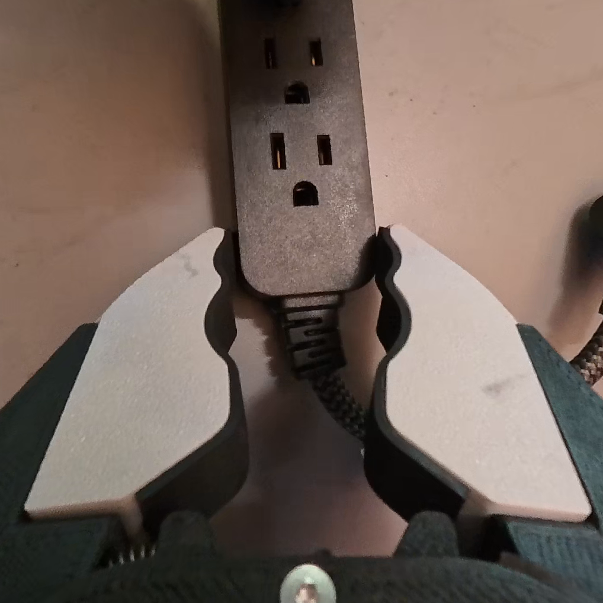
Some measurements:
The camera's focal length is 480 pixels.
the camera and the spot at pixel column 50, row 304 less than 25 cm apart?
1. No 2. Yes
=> 2
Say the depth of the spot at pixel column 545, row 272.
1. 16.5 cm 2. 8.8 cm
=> 1
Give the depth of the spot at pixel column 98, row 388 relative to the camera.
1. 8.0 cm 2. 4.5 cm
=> 1
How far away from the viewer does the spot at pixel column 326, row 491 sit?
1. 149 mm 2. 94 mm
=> 1
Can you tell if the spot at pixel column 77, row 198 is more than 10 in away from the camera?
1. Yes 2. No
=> 2
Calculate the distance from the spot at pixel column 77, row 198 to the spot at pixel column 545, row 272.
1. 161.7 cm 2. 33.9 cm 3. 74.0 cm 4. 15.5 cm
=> 4
